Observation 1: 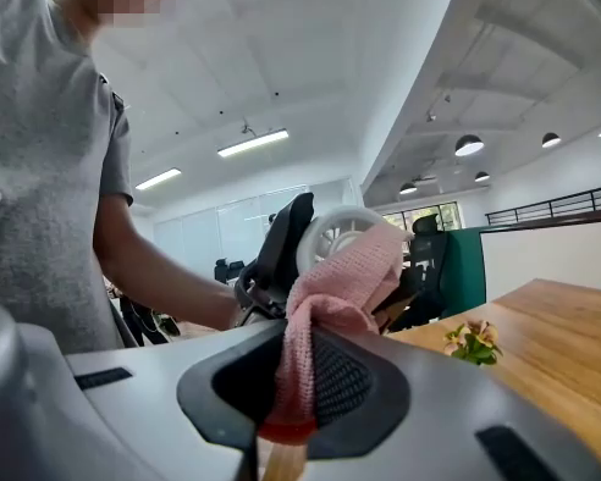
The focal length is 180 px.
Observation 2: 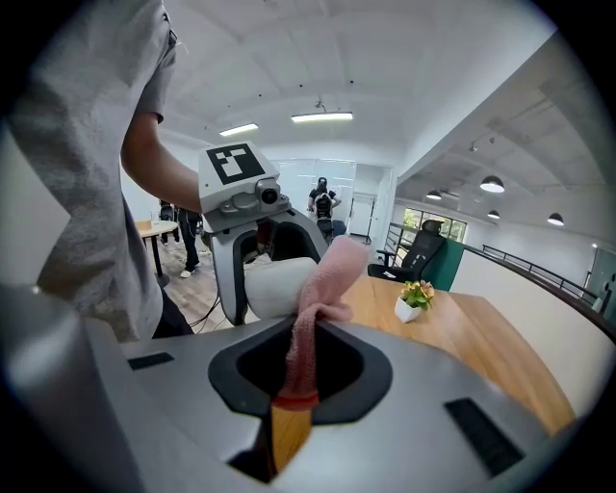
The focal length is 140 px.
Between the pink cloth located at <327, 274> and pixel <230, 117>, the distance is 5.32 m.
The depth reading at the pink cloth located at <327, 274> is 0.12 m.
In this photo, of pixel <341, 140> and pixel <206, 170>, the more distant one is pixel <341, 140>.
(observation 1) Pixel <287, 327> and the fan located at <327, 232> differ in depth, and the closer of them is pixel <287, 327>.
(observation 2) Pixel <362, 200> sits 4.77 m from the camera.
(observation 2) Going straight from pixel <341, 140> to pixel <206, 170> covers 4.21 m.
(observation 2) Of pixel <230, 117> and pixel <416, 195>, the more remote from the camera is pixel <416, 195>.
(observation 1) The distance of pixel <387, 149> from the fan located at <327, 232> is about 2.62 m.
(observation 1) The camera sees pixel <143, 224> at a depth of 4.02 m.
